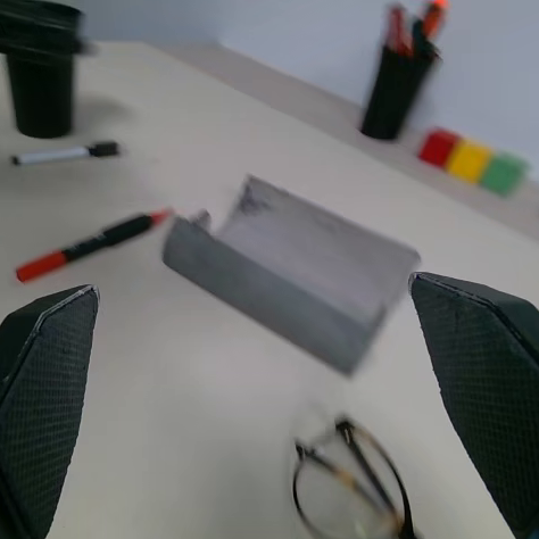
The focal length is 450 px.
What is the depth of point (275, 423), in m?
0.238
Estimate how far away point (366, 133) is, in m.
0.662
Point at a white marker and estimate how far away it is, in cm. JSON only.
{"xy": [63, 152], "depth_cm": 43.7}
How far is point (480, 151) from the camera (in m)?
0.577
